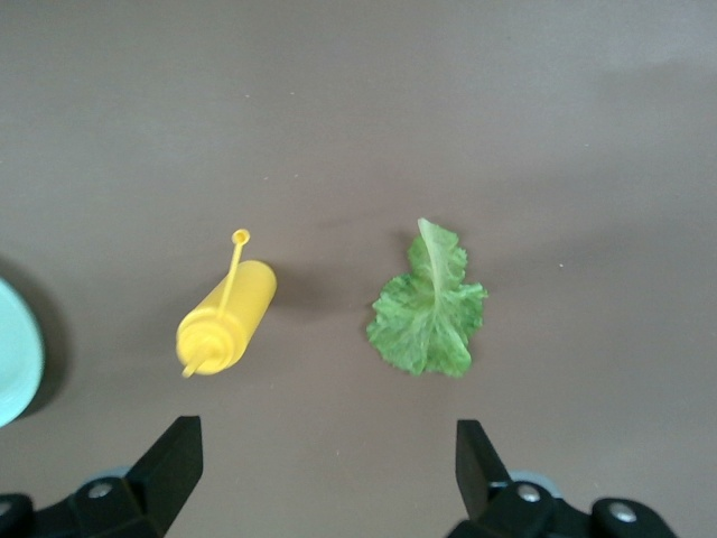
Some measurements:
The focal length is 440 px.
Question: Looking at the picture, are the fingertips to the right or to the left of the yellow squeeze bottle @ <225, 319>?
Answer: Right

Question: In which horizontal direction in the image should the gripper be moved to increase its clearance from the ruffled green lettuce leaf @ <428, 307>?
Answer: Left

